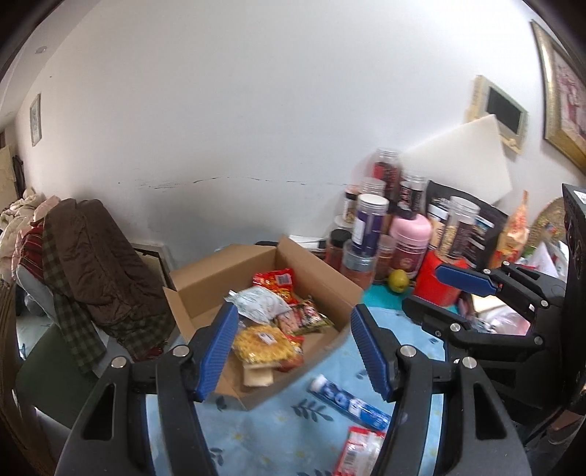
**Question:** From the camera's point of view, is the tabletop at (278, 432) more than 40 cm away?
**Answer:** no

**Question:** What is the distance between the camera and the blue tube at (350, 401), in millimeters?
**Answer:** 270 mm

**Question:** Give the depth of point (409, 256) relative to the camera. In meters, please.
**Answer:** 0.488 m

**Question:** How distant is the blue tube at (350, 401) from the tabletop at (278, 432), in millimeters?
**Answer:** 117 mm

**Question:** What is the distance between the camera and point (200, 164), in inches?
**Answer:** 24.4 in

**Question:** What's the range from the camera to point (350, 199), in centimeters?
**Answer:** 55.0 cm

